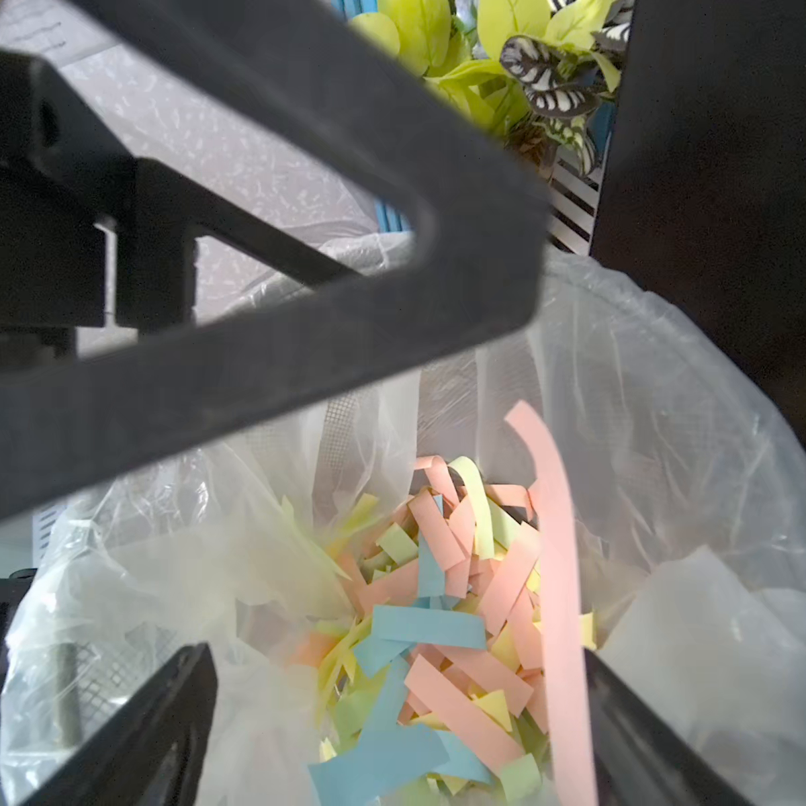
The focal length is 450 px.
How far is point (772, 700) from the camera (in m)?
0.10
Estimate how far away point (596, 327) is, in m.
0.18
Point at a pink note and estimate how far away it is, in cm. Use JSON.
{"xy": [483, 667], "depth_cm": 28.1}
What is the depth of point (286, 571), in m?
0.26
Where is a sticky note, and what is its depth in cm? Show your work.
Location: (442, 628)
Edges: (373, 622), (483, 631)
Apparent span = √((483 - 373)² + (631 - 622)²) = 110 px
Real span ≈ 7.2 cm
Depth = focal length · real span / apparent span = 450 · 7.2 / 110 = 29.5 cm
